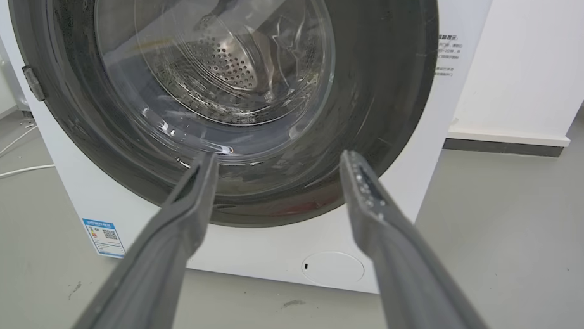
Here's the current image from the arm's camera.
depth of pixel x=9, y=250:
72 cm
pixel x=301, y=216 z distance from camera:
46 cm
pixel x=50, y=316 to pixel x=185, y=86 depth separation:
14 cm
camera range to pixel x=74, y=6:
34 cm
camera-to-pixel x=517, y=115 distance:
86 cm
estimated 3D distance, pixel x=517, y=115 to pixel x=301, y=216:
75 cm
